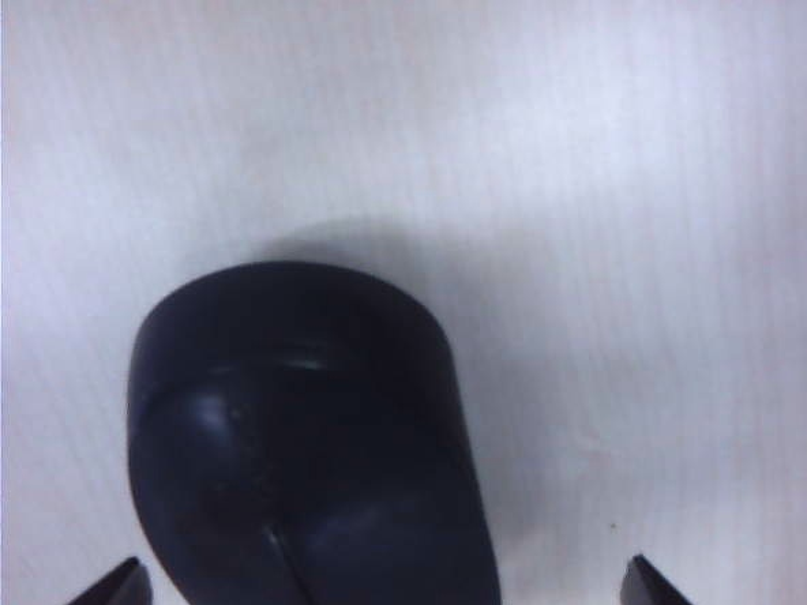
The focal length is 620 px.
The mouse is the target. How far do I shift sideways and vertically to align in centimeters?
About 1.3 centimetres to the left and 1.3 centimetres up.
Distance of the mouse from the lens in centimeters?
Looks like 9.8 centimetres.
